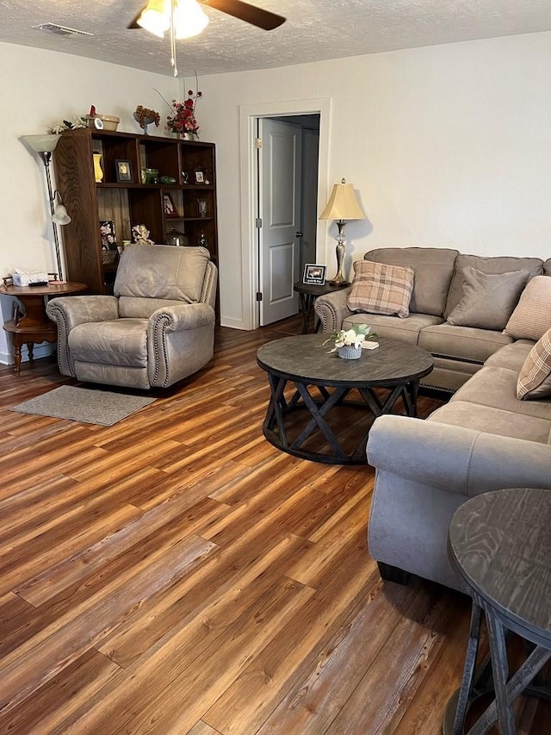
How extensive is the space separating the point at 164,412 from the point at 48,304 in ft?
4.08

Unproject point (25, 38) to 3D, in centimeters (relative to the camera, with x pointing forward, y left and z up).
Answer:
(400, 184, 242)

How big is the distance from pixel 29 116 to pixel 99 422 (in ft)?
8.81

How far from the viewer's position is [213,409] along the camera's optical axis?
3674 mm

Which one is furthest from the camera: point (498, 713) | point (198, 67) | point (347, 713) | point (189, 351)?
point (198, 67)

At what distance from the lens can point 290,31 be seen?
373cm

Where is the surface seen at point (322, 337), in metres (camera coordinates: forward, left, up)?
(3.51, -0.30, 0.19)

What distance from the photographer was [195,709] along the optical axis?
1522 mm

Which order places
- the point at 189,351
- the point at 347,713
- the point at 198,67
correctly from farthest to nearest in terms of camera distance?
the point at 198,67 > the point at 189,351 > the point at 347,713

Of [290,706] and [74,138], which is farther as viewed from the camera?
[74,138]

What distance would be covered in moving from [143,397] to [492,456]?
9.05 ft

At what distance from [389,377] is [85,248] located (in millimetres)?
3041

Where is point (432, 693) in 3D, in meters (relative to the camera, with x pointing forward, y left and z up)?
(1.57, -0.45, -0.94)

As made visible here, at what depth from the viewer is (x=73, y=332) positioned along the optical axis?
3891 mm

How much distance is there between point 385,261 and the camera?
4480 mm

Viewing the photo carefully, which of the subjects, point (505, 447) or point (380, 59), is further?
point (380, 59)

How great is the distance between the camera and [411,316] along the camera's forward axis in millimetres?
4152

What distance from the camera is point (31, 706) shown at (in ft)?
5.03

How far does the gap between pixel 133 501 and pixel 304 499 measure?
809 mm

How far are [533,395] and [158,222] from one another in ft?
12.5

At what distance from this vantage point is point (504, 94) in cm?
397

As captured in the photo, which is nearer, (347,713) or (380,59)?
(347,713)

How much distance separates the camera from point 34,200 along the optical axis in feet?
14.8
